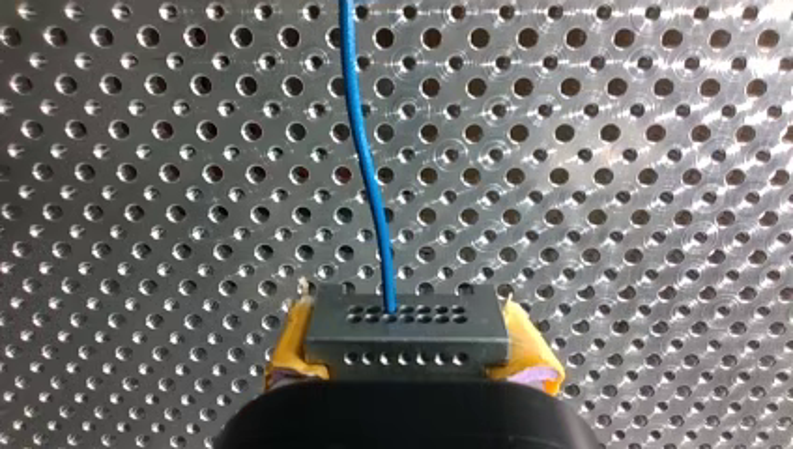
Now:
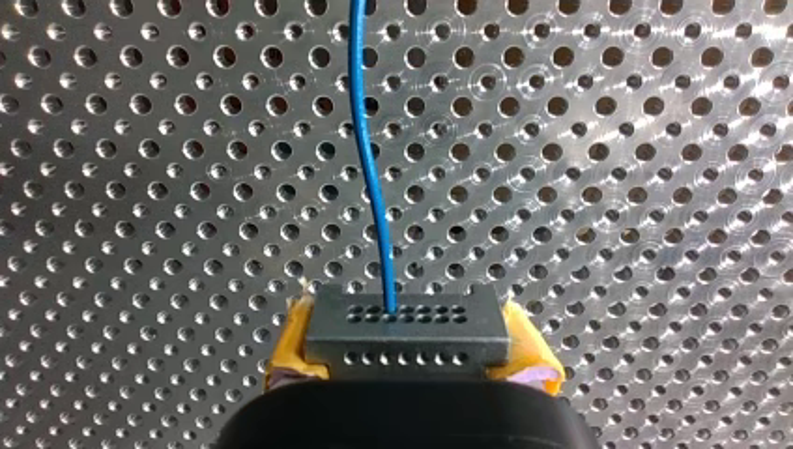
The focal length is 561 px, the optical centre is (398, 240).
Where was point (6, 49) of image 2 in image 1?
out of view
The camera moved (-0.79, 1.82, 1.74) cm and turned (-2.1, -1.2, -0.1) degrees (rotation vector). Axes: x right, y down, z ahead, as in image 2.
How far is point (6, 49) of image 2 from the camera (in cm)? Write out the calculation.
In image 1: out of view, so can't triangulate
Depth ~ 24.0 cm
